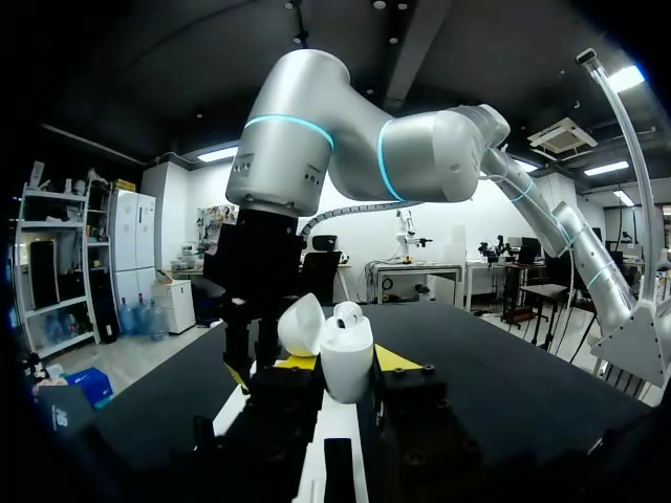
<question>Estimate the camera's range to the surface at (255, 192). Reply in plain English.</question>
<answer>The range from the camera to the surface at (255, 192) is 0.5 feet.</answer>
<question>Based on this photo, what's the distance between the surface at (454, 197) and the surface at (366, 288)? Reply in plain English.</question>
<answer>Going straight from the surface at (454, 197) to the surface at (366, 288) covers 9.6 feet.</answer>
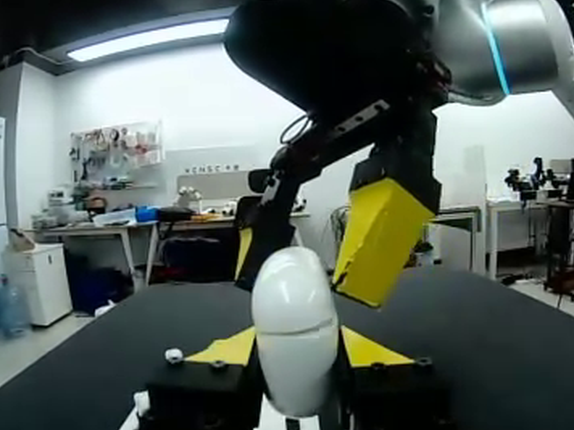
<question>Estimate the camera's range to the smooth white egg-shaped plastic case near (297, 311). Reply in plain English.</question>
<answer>The range from the camera to the smooth white egg-shaped plastic case near (297, 311) is 0.3 feet.</answer>
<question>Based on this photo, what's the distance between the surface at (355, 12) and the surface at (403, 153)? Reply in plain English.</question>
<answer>Going straight from the surface at (355, 12) to the surface at (403, 153) covers 0.3 feet.</answer>
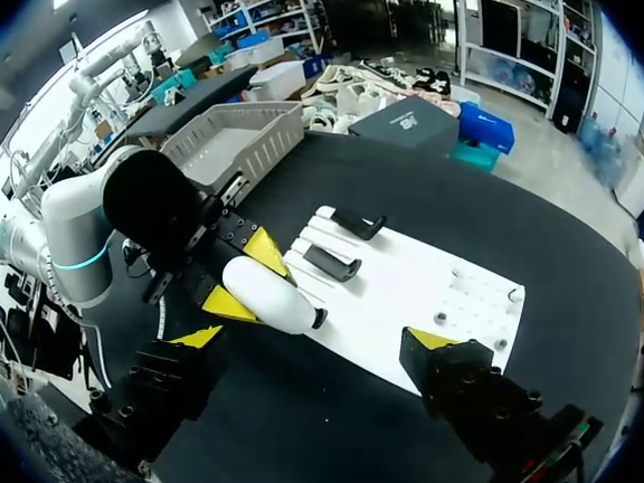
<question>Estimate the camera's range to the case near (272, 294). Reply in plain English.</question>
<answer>The range from the camera to the case near (272, 294) is 0.4 feet.</answer>
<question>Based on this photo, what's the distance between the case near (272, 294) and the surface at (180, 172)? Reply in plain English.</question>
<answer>Going straight from the case near (272, 294) to the surface at (180, 172) covers 0.4 feet.</answer>
